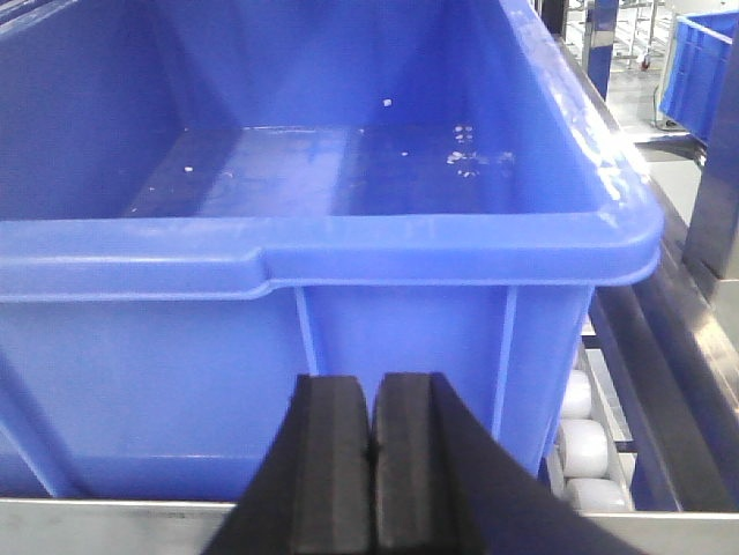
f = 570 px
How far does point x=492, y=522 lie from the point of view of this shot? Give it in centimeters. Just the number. 6.7
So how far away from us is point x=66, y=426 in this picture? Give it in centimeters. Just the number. 24.9
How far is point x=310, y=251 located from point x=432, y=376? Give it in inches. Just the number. 2.8
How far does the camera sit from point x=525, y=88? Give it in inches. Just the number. 11.1
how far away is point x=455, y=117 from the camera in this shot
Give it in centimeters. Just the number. 61.1
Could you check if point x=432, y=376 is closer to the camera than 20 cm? yes
